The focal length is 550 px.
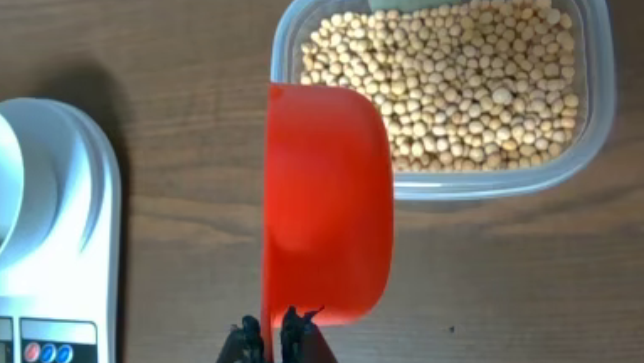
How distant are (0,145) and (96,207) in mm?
88

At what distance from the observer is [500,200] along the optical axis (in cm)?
32.5

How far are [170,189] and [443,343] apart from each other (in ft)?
0.666

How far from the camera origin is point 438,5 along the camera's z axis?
30.1 cm

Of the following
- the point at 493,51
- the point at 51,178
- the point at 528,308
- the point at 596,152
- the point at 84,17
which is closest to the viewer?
the point at 596,152

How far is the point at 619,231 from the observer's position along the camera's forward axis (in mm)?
309

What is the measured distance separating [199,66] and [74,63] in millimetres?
112

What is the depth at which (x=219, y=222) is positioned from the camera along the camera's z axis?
36.4 centimetres

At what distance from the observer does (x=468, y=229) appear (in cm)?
32.7

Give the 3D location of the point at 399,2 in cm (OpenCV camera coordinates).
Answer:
(4.1, -9.7, 30.1)

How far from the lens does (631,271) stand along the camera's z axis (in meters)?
0.304

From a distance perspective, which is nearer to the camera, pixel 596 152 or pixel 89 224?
pixel 596 152

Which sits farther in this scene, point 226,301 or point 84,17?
point 84,17

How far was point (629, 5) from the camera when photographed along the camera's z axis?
0.325 meters

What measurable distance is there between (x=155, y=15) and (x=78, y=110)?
9.2cm

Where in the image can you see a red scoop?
(327, 202)

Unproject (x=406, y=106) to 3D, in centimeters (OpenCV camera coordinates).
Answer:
(4.3, -3.9, 29.2)

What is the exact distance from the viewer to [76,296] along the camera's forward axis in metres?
0.357
